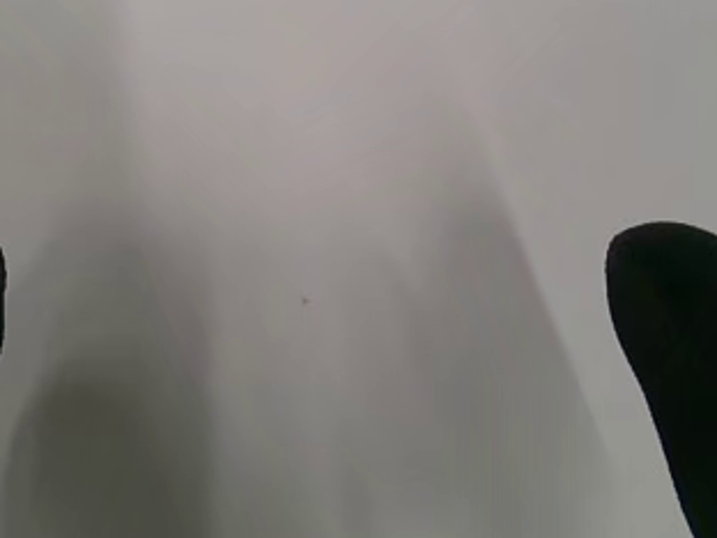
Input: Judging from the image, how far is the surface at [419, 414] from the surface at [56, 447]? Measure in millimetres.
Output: 45 mm
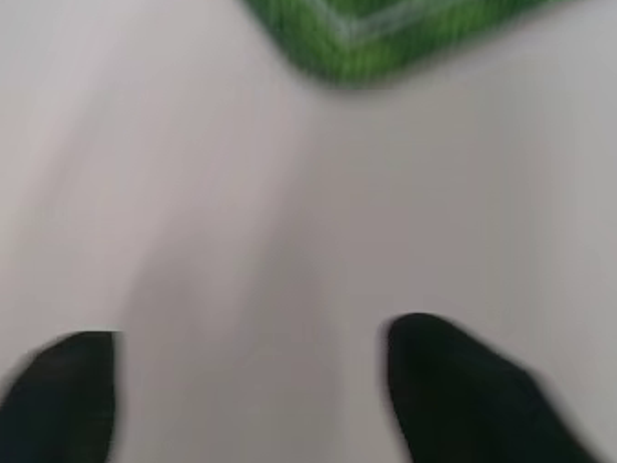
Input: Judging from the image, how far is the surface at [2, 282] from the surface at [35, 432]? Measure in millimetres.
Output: 80 mm
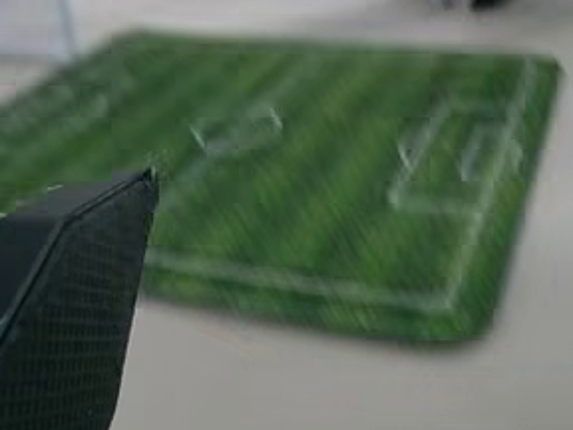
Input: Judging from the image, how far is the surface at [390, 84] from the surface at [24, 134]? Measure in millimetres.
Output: 153 mm
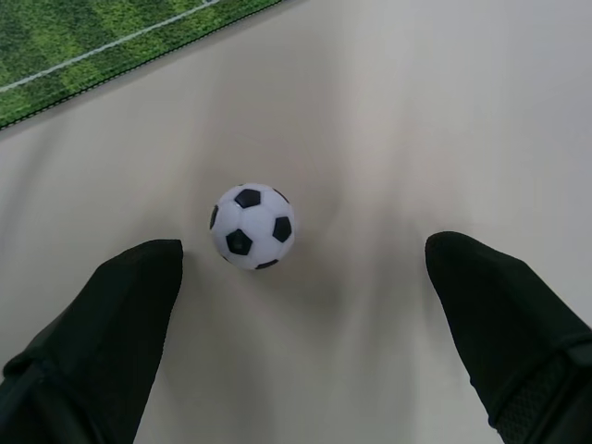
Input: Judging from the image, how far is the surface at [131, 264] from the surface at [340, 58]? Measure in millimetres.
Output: 93 mm
